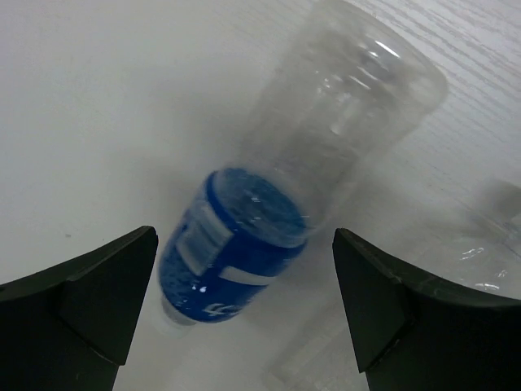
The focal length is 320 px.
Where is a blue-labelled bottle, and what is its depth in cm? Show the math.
Location: (352, 87)
Edge pixels: (207, 322), (392, 31)
Apparent span = √((392 − 207)² + (322 − 31)²) = 345 px
Real span ≈ 17.8 cm
Depth = focal length × real span ÷ apparent span = 320 × 17.8 ÷ 345 = 16.5 cm
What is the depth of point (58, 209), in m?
0.260
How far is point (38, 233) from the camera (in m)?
0.276
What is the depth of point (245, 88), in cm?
18.7
